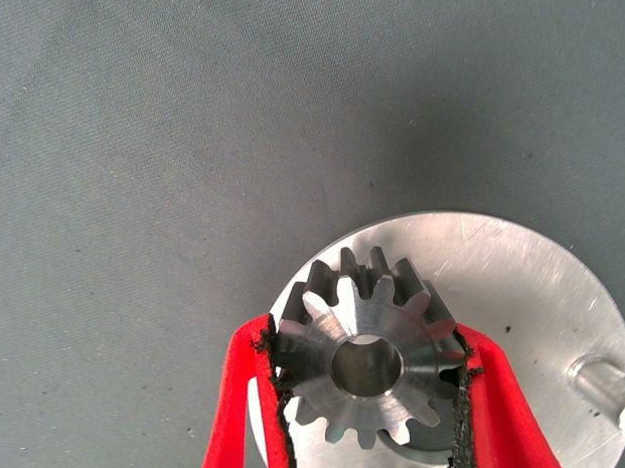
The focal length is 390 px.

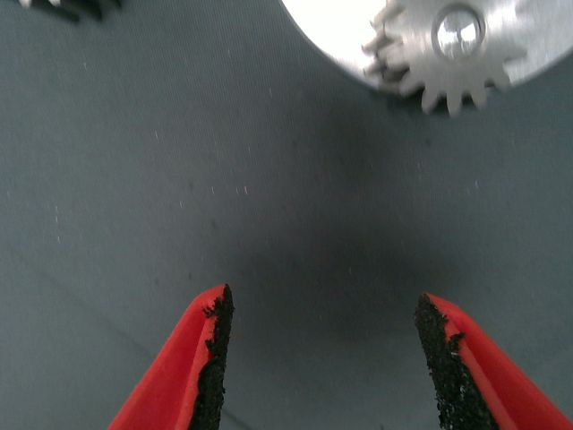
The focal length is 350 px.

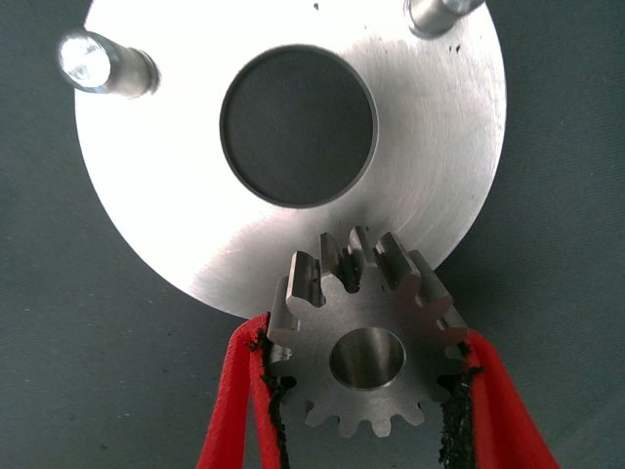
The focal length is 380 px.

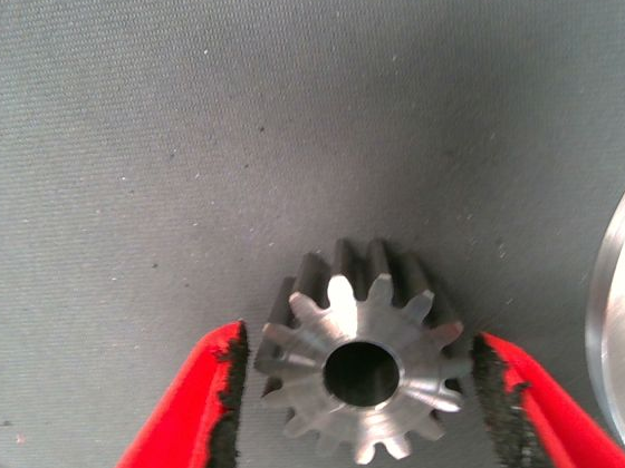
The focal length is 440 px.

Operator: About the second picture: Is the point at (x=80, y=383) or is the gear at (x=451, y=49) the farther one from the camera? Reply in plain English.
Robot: Between the point at (x=80, y=383) and the gear at (x=451, y=49), the more distant from the lens is the point at (x=80, y=383).
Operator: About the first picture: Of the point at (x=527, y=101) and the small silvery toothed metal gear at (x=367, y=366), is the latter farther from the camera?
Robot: No.
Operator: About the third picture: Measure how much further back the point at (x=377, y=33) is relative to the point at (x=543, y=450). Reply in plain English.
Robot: The camera's distance to the point at (x=377, y=33) is greater than its distance to the point at (x=543, y=450) by 5.1cm.
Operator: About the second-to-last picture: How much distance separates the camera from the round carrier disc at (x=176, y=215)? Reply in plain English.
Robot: The estimated depth of the round carrier disc at (x=176, y=215) from the camera is 12.4cm.
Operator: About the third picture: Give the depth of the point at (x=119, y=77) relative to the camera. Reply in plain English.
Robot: The camera sees the point at (x=119, y=77) at a depth of 9.2cm.
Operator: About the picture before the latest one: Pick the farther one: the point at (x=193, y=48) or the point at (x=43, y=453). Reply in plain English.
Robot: Of the point at (x=193, y=48) and the point at (x=43, y=453), the more remote from the camera is the point at (x=43, y=453).
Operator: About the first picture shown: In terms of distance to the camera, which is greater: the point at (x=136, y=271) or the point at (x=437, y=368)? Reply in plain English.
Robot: Between the point at (x=437, y=368) and the point at (x=136, y=271), the one that lies farther from the camera is the point at (x=136, y=271).
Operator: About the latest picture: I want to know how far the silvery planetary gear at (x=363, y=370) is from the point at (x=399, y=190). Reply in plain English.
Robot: A string stretched from the silvery planetary gear at (x=363, y=370) to the point at (x=399, y=190) would measure 4.1cm.
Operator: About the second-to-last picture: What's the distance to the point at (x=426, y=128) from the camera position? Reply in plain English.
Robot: The point at (x=426, y=128) has a depth from the camera of 12.3cm.
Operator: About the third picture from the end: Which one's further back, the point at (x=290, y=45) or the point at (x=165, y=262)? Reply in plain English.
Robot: Of the point at (x=290, y=45) and the point at (x=165, y=262), the more distant from the viewpoint is the point at (x=165, y=262).
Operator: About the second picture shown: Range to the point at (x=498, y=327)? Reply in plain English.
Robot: From where the picture was taken, the point at (x=498, y=327) is about 16.6cm away.
